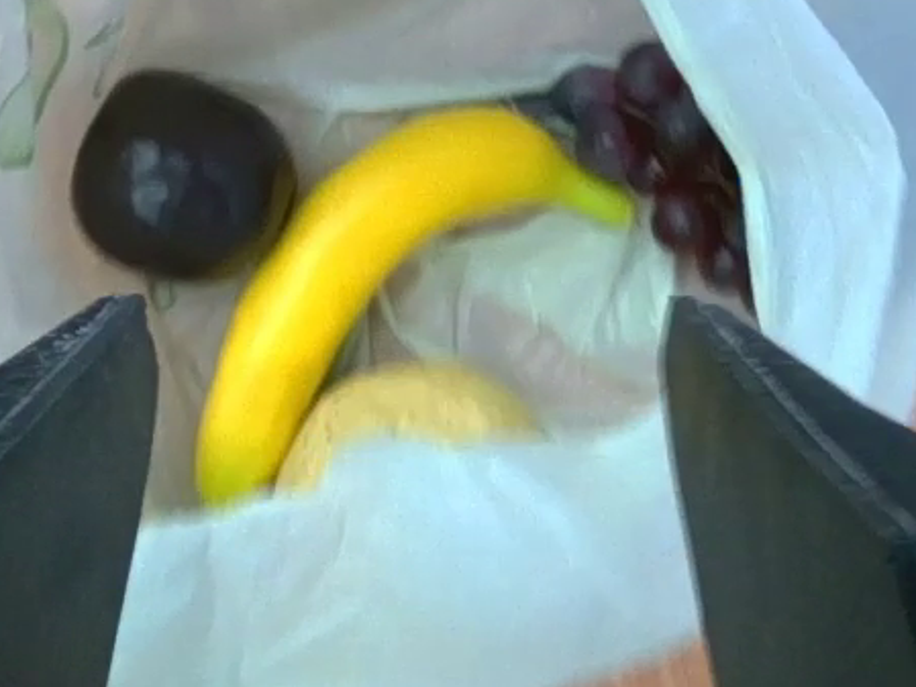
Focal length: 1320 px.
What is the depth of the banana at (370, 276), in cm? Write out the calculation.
Physical size ≈ 12.8 cm
Edges: (209, 393), (557, 143)
Size in pixels = √((557 - 209)² + (393 - 143)²) = 428 px
Distance from the camera = focal length · physical size / size in pixels = 1320 · 12.8 / 428 = 39.5 cm
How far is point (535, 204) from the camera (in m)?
0.409
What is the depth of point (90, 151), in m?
0.366
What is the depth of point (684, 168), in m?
0.399
